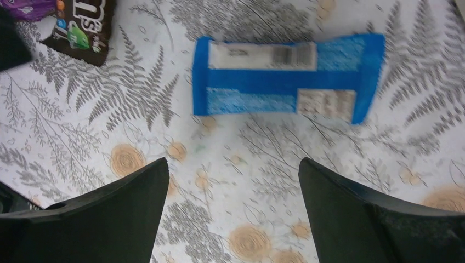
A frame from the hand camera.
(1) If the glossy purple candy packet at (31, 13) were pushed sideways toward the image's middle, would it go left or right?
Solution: right
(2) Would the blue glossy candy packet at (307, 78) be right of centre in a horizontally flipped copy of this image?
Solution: no
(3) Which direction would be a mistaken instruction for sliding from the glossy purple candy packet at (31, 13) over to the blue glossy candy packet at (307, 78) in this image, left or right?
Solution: left
